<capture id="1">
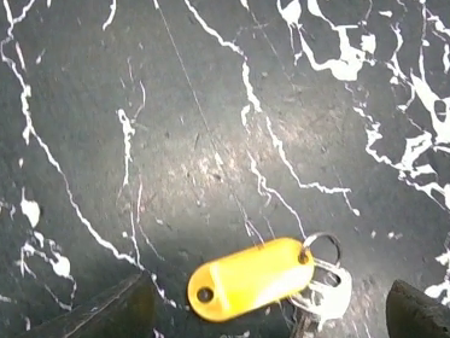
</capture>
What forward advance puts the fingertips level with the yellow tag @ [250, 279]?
Around 0.017 metres
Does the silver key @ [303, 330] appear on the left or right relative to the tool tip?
Right
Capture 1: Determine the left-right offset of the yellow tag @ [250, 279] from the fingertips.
0.007 metres to the left
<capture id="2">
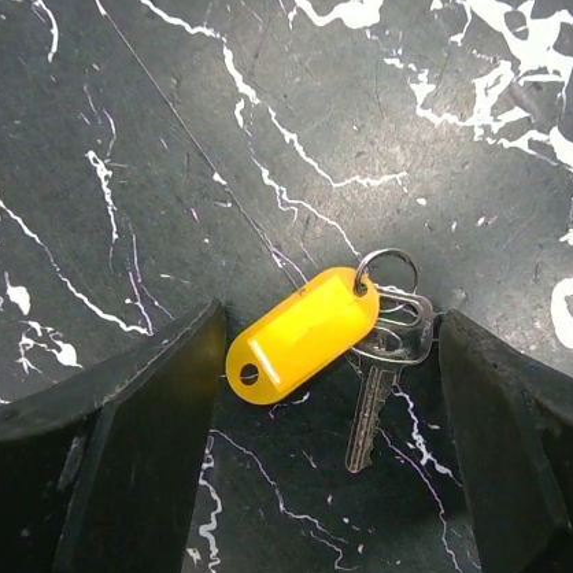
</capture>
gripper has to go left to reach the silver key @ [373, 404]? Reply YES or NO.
NO
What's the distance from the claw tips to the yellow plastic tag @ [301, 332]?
Around 0.008 metres
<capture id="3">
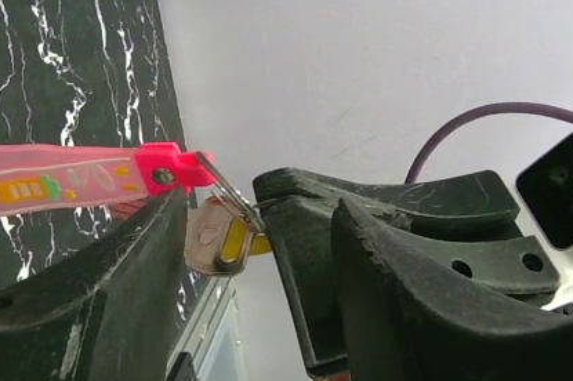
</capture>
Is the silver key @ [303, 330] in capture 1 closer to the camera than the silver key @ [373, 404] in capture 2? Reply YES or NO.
NO
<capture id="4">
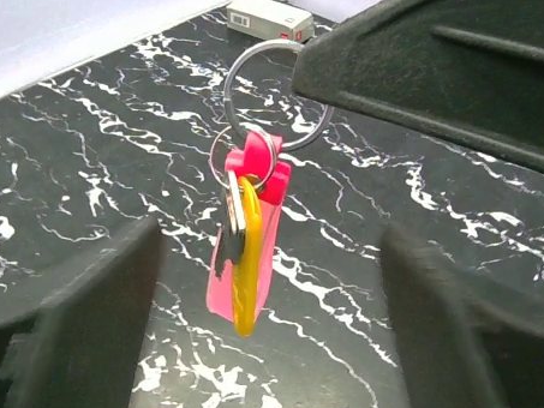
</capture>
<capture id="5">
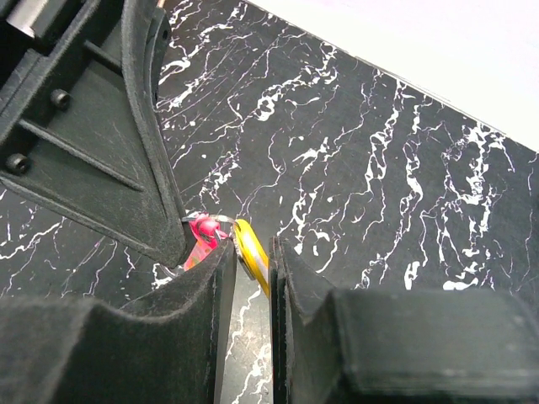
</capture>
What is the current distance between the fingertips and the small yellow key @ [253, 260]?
Around 0.009 metres
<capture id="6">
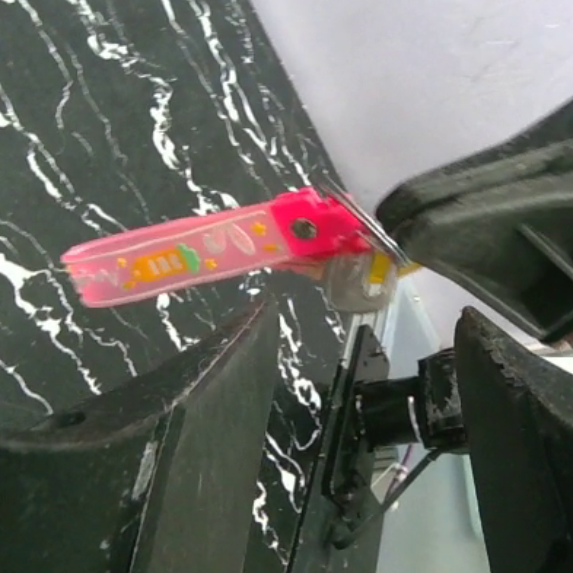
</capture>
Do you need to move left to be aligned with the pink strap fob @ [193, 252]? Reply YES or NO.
YES
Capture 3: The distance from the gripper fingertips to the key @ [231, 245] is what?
Around 0.021 metres
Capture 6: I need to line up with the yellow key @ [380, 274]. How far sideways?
0.005 metres to the right
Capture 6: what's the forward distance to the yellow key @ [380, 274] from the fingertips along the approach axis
Around 0.006 metres
